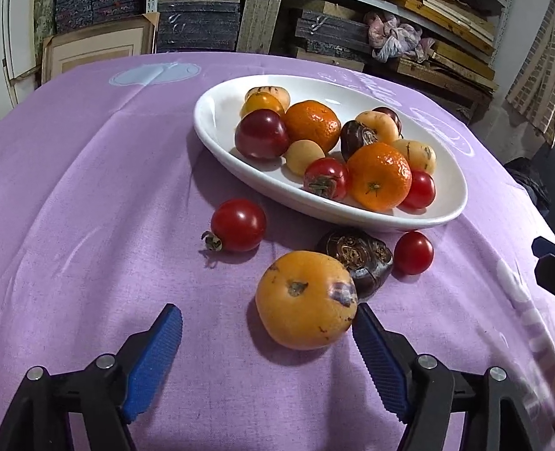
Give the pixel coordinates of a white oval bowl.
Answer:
[434,218]

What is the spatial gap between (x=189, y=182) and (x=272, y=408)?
0.524ft

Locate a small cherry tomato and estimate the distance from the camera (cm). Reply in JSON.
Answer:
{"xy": [413, 252], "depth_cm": 15.4}

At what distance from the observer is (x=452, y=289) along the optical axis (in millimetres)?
164

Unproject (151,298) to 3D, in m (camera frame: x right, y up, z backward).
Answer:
(-0.066, -0.038, -0.127)

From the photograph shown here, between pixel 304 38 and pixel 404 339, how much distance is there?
135.1 centimetres

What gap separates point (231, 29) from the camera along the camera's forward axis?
3.347 feet

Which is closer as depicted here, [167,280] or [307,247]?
[167,280]

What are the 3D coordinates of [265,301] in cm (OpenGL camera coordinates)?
(-0.5, -3.2, -10.9)

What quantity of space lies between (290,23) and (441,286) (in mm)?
1407

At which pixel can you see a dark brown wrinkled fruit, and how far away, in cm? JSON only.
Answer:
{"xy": [356, 136], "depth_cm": 20.4}

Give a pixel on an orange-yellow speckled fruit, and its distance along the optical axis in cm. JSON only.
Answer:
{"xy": [306, 300], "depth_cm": 10.1}

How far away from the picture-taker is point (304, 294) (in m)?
0.102

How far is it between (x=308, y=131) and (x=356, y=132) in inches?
1.60

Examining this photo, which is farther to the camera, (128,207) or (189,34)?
(189,34)

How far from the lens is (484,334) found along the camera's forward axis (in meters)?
0.140

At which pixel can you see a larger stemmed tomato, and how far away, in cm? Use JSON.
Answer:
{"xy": [237, 224], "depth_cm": 14.1}

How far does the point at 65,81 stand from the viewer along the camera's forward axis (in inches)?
14.21

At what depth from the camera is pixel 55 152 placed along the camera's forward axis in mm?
197

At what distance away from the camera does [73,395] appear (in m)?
0.050

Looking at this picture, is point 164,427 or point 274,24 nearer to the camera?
point 164,427

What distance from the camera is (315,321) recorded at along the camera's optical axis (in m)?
0.098

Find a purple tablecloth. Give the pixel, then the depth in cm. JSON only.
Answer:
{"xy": [46, 245], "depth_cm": 13.1}
